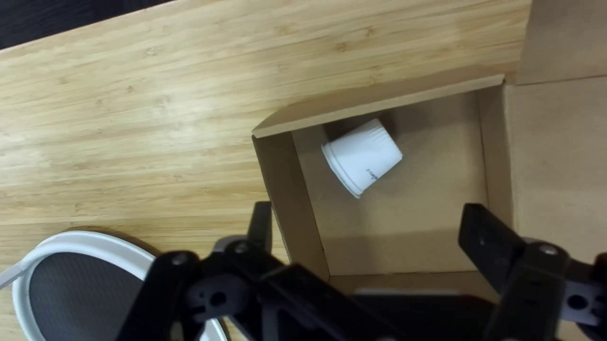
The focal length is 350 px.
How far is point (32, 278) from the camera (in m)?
0.440
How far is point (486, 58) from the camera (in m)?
0.238
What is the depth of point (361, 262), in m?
0.327
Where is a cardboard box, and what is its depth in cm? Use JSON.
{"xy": [293, 203], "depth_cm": 28.4}
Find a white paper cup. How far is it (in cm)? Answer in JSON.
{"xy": [363, 159], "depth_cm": 24.6}
